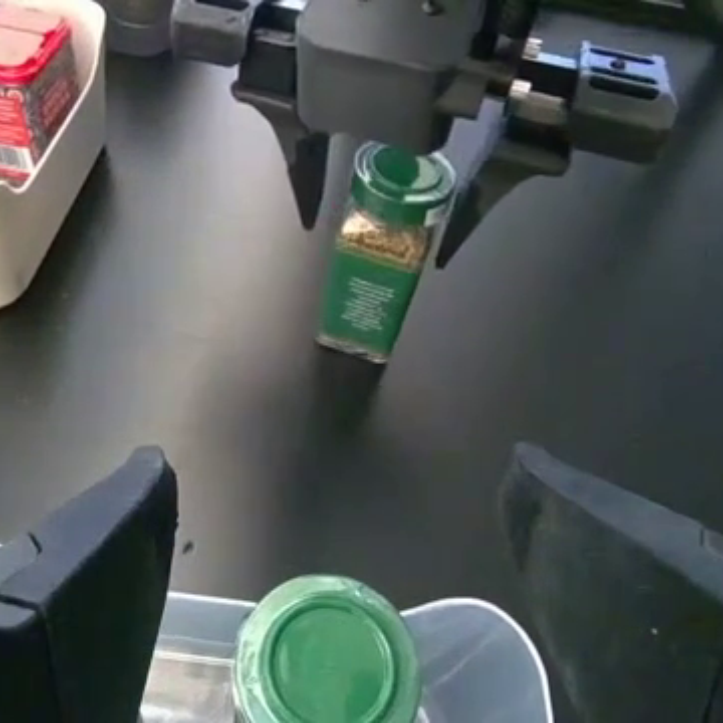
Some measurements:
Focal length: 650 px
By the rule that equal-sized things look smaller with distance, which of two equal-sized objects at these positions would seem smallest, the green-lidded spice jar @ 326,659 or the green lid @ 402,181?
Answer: the green lid
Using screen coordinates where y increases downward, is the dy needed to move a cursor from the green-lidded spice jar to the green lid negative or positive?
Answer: negative
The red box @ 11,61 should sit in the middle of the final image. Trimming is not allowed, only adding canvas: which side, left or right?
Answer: left
